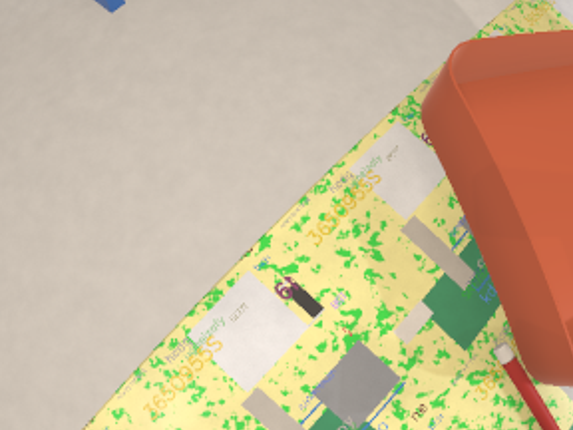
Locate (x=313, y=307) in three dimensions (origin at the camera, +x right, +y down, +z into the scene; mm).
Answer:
(19, 65, 310)

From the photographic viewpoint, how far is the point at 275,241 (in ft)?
1.062

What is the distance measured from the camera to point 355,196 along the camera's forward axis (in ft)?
1.105

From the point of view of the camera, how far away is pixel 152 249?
1210mm

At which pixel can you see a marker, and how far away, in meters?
(534,401), 0.280 meters

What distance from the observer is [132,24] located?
145.7cm

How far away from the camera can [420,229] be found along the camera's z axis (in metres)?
0.330

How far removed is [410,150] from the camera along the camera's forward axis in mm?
351

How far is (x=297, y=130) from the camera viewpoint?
133.6 cm

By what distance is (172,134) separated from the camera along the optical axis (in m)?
1.321
